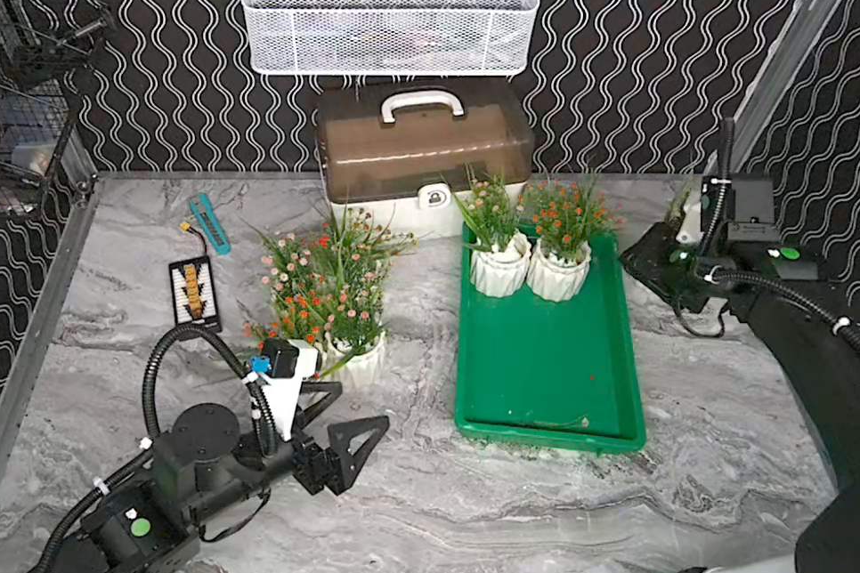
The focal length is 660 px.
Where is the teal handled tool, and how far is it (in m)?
(220, 237), 1.129 m
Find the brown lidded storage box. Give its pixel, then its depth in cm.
(403, 150), 96.8 cm
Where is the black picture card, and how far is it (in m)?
(198, 311), 1.023 m
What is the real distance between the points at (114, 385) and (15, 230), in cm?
30.3
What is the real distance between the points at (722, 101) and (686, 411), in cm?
54.5
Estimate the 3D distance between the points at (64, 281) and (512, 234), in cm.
73.0
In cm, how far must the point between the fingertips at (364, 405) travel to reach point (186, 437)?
21.9
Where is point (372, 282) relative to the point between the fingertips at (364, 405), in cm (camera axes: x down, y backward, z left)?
-12.3, -18.3, -1.0
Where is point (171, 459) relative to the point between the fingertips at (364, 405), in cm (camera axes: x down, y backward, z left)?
0.2, 17.7, 15.7
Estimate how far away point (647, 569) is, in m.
0.813
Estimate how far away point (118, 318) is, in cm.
103.7
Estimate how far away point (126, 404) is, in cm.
94.5
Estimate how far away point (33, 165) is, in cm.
82.8
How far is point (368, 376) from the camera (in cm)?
94.4
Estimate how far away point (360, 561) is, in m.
0.817
